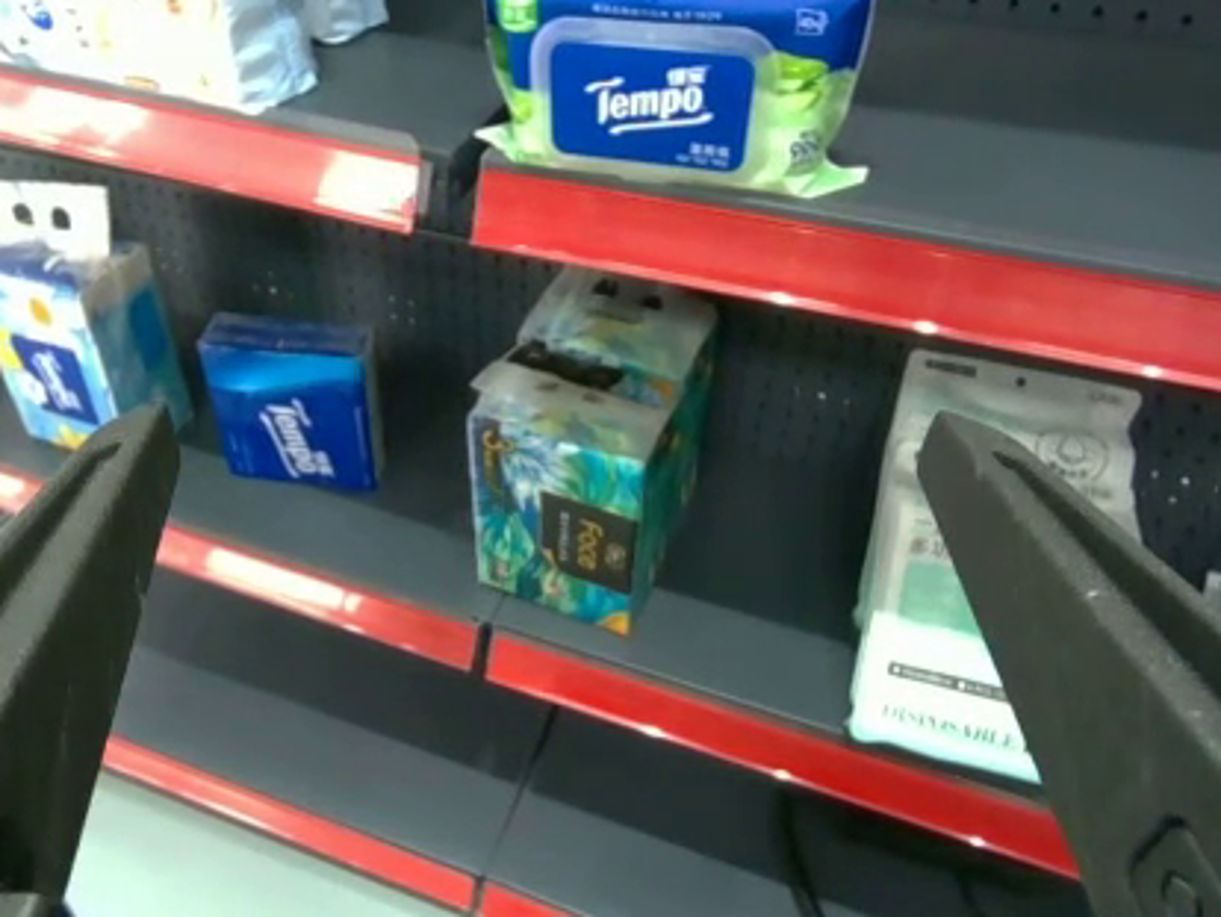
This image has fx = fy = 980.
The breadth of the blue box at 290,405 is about 0.145 m.
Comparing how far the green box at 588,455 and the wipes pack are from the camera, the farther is the green box.
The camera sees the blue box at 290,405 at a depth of 0.823 m.
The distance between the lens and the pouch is 0.686 m.
